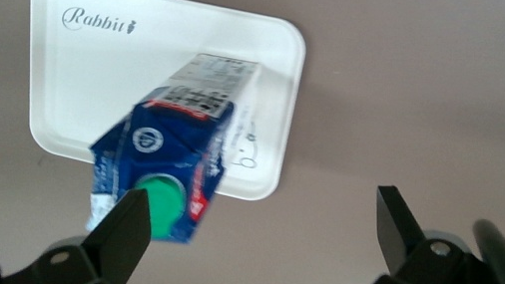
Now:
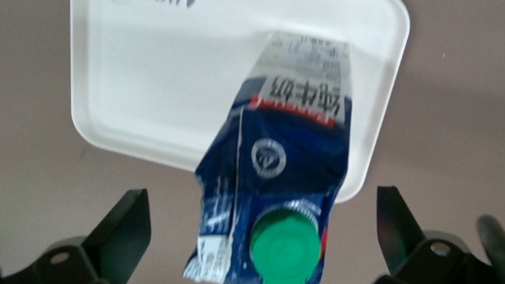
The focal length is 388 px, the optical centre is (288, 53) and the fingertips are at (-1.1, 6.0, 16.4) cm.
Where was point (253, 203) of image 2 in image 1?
[132, 170]
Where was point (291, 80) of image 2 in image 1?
[189, 88]
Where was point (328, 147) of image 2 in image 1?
[194, 133]
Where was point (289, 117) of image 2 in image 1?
[172, 112]
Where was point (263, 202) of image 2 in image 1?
[140, 170]
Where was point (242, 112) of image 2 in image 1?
[135, 108]
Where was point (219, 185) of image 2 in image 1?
[105, 156]
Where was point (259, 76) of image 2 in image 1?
[167, 85]
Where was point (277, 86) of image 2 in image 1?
[175, 92]
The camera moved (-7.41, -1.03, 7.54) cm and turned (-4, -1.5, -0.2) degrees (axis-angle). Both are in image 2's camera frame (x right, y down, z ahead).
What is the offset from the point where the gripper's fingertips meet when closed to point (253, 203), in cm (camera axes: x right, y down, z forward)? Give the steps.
In image 1: (132, 170)
Lens distortion: small
Without the rotation = (132, 170) rotated by (4, 1.5, 0.2) degrees = (146, 139)
Disparity in x = 146 - 253 = -107 px
Pixels from centre = 146 - 288 = -142 px
Depth = (focal length * move right - pixels from centre * move ahead) / disparity = (388 * (-7.41) - (-142) * 7.54) / (-107) = (-2875.08 - (-1070.68)) / (-107) = -1804.4 / (-107) = 16.9 cm
Right of the camera = (x - centre x) * depth / focal length = (253 - 288) * 16.9 / 388 = -1.5 cm
Down from the camera = (y - centre y) * depth / focal length = (203 - 53) * 16.9 / 388 = 6.5 cm
From the fingertips = (right, down, depth) - fingertips = (-1.5, 6.5, 16.9) - (-1.1, 6.0, 16.4) = (-0.4, 0.5, 0.5) cm
Between the fingers? yes
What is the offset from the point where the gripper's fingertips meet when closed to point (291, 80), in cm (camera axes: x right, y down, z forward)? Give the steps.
In image 1: (189, 88)
Lens distortion: small
Without the rotation = (189, 88) rotated by (4, 1.5, 0.2) degrees = (200, 60)
Disparity in x = 200 - 291 = -91 px
Pixels from centre = 200 - 288 = -88 px
Depth = (focal length * move right - pixels from centre * move ahead) / disparity = (388 * (-7.41) - (-88) * 7.54) / (-91) = (-2875.08 - (-663.52)) / (-91) = -2211.56 / (-91) = 24.3 cm
Right of the camera = (x - centre x) * depth / focal length = (291 - 288) * 24.3 / 388 = 0.2 cm
Down from the camera = (y - centre y) * depth / focal length = (80 - 53) * 24.3 / 388 = 1.7 cm
From the fingertips = (right, down, depth) - fingertips = (0.2, 1.7, 24.3) - (-1.1, 6.0, 16.4) = (1.3, -4.3, 7.9) cm
Between the fingers? no
